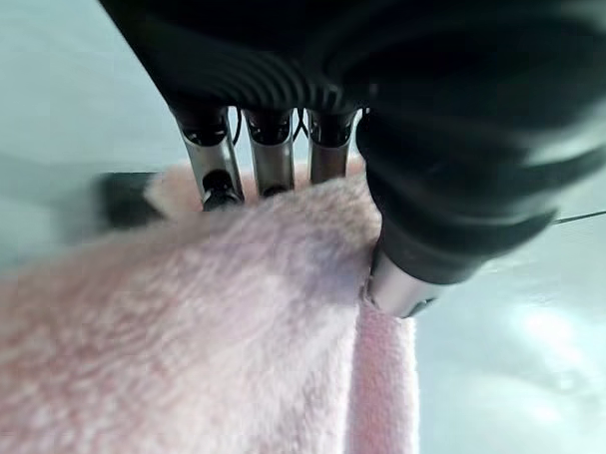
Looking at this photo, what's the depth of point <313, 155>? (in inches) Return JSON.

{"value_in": 5.7}

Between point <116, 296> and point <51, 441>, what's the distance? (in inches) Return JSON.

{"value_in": 1.5}

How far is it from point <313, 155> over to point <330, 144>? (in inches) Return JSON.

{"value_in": 0.7}

